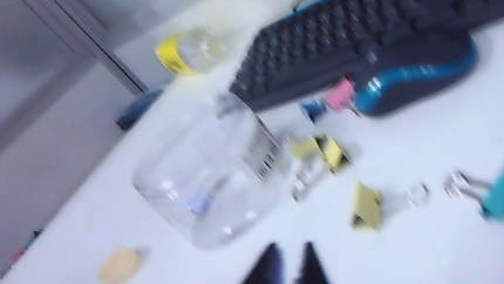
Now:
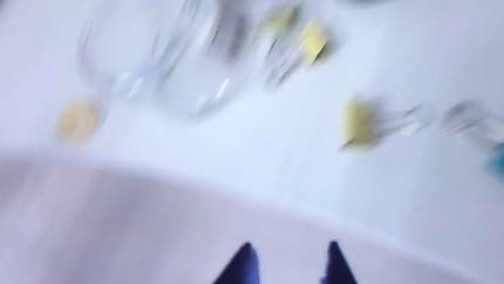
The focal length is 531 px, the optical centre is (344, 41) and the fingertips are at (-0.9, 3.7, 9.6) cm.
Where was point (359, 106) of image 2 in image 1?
[366, 188]
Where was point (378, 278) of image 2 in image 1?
out of view
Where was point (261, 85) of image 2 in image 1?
[290, 199]
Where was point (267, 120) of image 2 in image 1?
[290, 224]
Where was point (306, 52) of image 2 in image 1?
[327, 159]
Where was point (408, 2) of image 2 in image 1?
[417, 110]
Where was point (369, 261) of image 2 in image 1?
out of view
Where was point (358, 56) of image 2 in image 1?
[372, 158]
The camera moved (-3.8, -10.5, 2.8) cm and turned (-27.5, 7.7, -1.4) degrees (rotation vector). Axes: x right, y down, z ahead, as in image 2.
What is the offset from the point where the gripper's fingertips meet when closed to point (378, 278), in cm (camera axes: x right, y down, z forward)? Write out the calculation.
Match in image 1: out of view, so can't triangulate
Estimated depth ~ 30.7 cm
Right of the camera = (x - centre x) * depth / focal length = (378 - 344) * 30.7 / 531 = 2.0 cm
Down from the camera = (y - centre y) * depth / focal length = (278 - 41) * 30.7 / 531 = 13.7 cm
Offset = (right, down, depth) - fingertips = (2.0, 13.7, 30.7) - (-0.9, 3.7, 9.6) = (2.9, 10.0, 21.1) cm
Would the fingertips close on that exact spot? no
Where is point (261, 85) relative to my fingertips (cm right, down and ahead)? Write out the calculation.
Match in image 1: (290, 199)
Lens distortion: small
With the camera's turn undone = (290, 199) rotated by (27.5, -7.7, 1.4) degrees = (217, -64)
Disparity in y = -64 - 85 = -149 px
Pixels from centre = -64 - 41 = -105 px
Depth = (focal length * move down - pixels from centre * move ahead) / disparity = (531 * (-10.5) - (-105) * 2.8) / (-149) = (-5575.5 - (-294)) / (-149) = -5281.5 / (-149) = 35.4 cm
Right of the camera = (x - centre x) * depth / focal length = (261 - 344) * 35.4 / 531 = -5.5 cm
Down from the camera = (y - centre y) * depth / focal length = (85 - 41) * 35.4 / 531 = 2.9 cm
Offset = (right, down, depth) - fingertips = (-5.5, 2.9, 35.4) - (-0.9, 3.7, 9.6) = (-4.6, -0.8, 25.8) cm
Would the fingertips close on that exact spot? no
